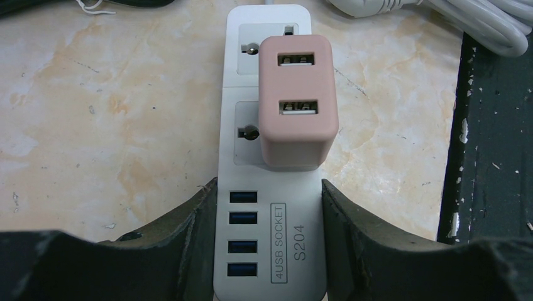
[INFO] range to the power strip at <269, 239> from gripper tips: 3.7 cm
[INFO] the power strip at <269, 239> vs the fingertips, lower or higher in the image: lower
